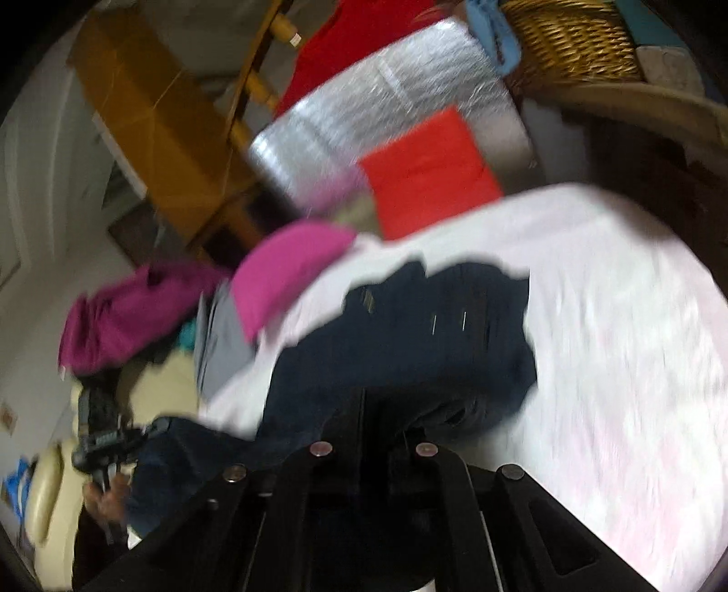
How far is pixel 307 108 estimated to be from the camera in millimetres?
814

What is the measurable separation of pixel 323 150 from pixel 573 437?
1137 millimetres

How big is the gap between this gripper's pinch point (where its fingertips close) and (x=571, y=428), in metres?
0.23

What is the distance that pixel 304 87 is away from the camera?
756 millimetres

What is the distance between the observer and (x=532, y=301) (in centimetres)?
35.8

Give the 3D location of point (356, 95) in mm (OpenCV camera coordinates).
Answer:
(-40, -794, 758)

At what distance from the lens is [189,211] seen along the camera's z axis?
992mm

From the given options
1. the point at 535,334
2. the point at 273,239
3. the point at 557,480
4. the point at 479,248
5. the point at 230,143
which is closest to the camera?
the point at 557,480

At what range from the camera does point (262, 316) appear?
71.3cm

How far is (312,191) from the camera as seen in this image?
42.39 inches

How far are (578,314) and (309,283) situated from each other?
657mm

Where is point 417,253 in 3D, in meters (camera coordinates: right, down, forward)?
(0.122, -0.161, 0.664)

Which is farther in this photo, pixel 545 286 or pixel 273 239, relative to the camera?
pixel 273 239

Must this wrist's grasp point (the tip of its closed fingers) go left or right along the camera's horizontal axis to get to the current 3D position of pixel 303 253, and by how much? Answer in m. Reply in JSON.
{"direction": "left", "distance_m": 0.170}

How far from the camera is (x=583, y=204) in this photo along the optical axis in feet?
1.41

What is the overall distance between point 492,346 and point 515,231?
330 mm

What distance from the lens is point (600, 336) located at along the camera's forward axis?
9.85 inches

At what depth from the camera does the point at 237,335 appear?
839 mm

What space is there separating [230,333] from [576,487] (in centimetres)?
94.0

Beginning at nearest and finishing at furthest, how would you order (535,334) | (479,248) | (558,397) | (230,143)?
(558,397)
(535,334)
(479,248)
(230,143)

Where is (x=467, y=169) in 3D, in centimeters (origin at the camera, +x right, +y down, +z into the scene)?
(30.1, -45.6, 72.4)

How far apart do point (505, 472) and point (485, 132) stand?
3.410 feet

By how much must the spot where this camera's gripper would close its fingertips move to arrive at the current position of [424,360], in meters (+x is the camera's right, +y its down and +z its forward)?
(0.071, 0.015, 0.217)

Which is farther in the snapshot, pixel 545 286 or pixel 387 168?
pixel 387 168

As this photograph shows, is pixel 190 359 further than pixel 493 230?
Yes

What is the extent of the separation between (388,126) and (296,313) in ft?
2.40

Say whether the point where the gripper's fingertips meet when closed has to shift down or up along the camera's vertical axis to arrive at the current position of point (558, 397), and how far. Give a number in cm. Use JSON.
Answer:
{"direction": "down", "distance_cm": 4.7}
